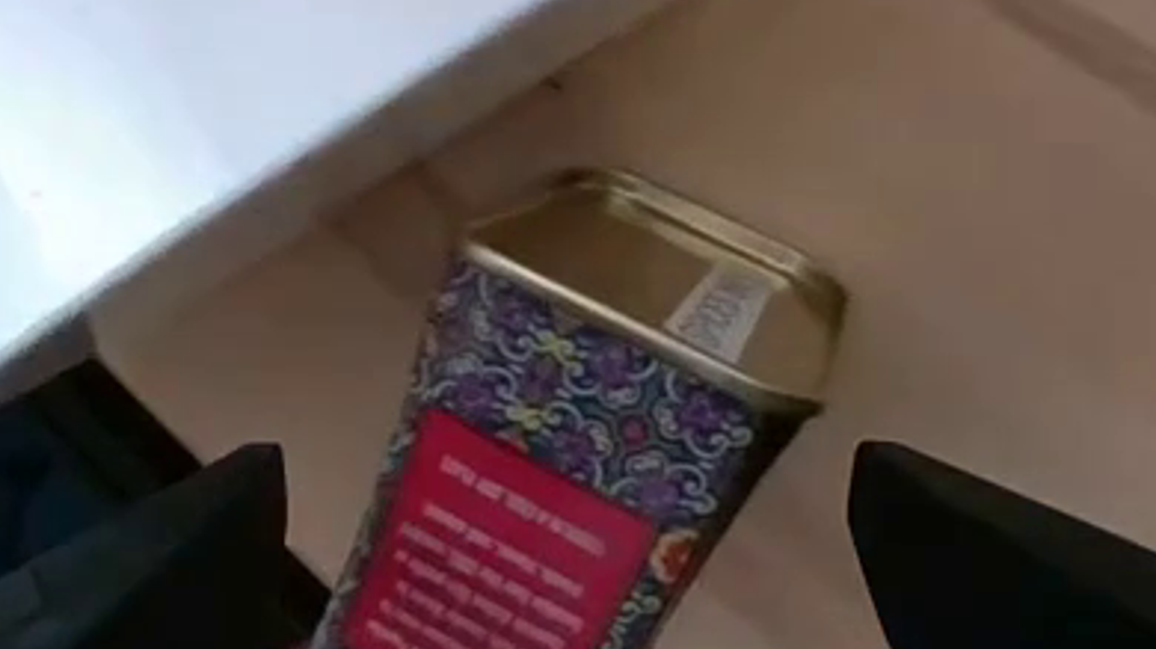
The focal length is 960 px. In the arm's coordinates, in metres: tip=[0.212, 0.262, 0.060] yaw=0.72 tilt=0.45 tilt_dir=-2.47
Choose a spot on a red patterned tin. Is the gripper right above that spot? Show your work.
Red patterned tin: pixel (558, 531)
Spot straight below the gripper: (590, 487)
Offset right in the image ~ -0.001 m
Offset up in the image ~ -0.004 m
Image right, in the arm's axes = (cos(yaw), sin(yaw)) = (cos(0.72), sin(0.72)) = (0.752, 0.659)
Image up, in the arm's axes = (-sin(yaw), cos(yaw)) = (-0.659, 0.752)
Move = offset right * image right + offset up * image up = -0.001 * (0.752, 0.659) + (-0.004) * (-0.659, 0.752) = (0.002, -0.004) m
New position = tip + move = (0.212, 0.262) + (0.002, -0.004) = (0.214, 0.258) m
Distance to move = sqrt(0.002**2 + (-0.004)**2) = 0.004 m
Lined up (within 0.02 m)? 0.004 < 0.02, so yes
